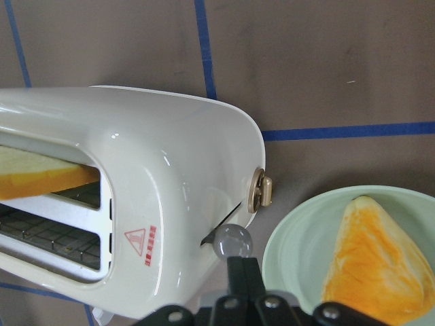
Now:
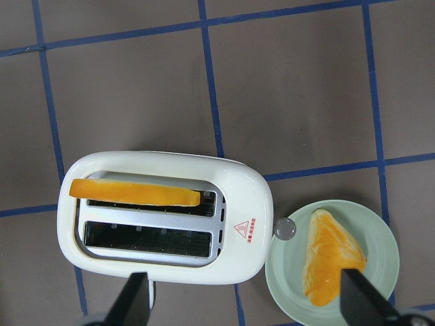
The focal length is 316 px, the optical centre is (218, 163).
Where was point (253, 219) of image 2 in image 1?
[153, 228]
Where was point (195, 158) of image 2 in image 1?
[74, 106]
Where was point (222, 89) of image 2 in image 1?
out of view
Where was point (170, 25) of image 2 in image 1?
out of view
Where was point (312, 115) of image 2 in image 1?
[375, 22]
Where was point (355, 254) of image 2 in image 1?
[412, 285]
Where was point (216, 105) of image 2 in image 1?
[204, 11]
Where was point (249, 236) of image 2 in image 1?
[148, 256]
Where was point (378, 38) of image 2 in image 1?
out of view
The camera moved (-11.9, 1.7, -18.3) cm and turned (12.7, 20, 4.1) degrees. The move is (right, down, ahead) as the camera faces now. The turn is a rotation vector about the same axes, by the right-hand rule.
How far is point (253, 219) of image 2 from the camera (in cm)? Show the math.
Same point in image 1: (153, 228)
Lens distortion: small
Without the rotation = (153, 228) rotated by (-12.7, -20, -4.1) degrees = (20, 334)
Shift in x = 20 - 253 = -233 px
Pixels from centre = 20 - 218 = -198 px
Depth = (focal length · move right - pixels from centre · move ahead) / shift = (316 · (-11.9) - (-198) · (-18.3)) / (-233) = (-3760.4 - 3623.4) / (-233) = -7383.8 / (-233) = 31.7 cm
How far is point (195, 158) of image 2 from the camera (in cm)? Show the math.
Same point in image 1: (74, 106)
Lens distortion: small
Without the rotation = (74, 106) rotated by (-12.7, -20, -4.1) degrees = (-91, 189)
Shift in x = -91 - 195 = -286 px
Pixels from centre = -91 - 218 = -309 px
Depth = (focal length · move right - pixels from centre · move ahead) / shift = (316 · (-11.9) - (-309) · (-18.3)) / (-286) = (-3760.4 - 5654.7) / (-286) = -9415.1 / (-286) = 32.9 cm
